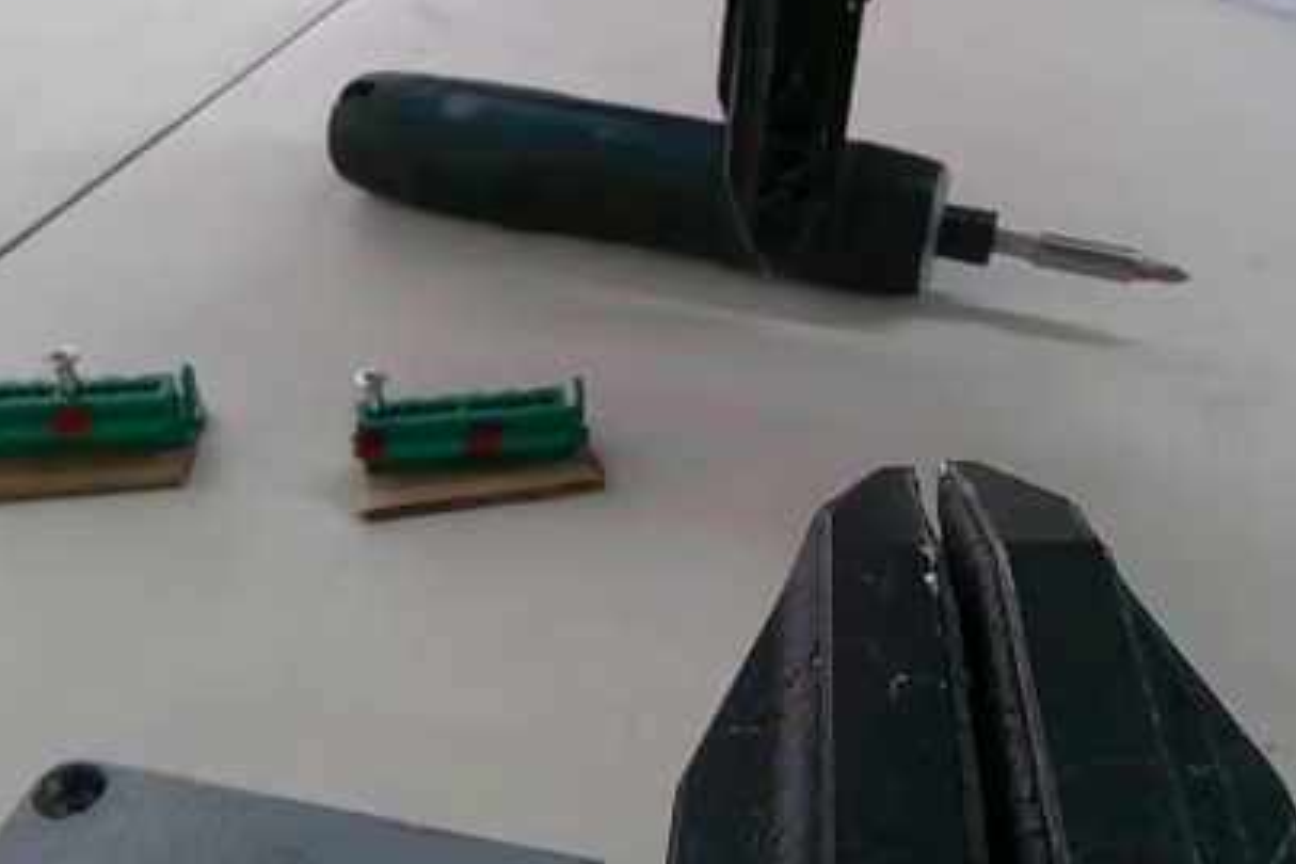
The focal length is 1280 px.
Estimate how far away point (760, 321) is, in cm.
33.3
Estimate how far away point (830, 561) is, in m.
0.08
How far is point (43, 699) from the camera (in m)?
0.22
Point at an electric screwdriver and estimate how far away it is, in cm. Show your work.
Location: (484, 152)
Opposite edges: (332, 129), (1178, 270)
Size in the image = sqrt((1178 - 332)**2 + (270 - 129)**2) = 858 px
Physical size ~ 23.8 cm
Depth = focal length * physical size / size in the image = 1280 * 23.8 / 858 = 35.5 cm
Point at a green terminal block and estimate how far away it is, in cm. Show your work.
Location: (500, 424)
Opposite edges: (356, 422), (584, 422)
Size in the image = 584 - 356 = 228 px
Physical size ~ 4.7 cm
Depth = focal length * physical size / size in the image = 1280 * 4.7 / 228 = 26.4 cm
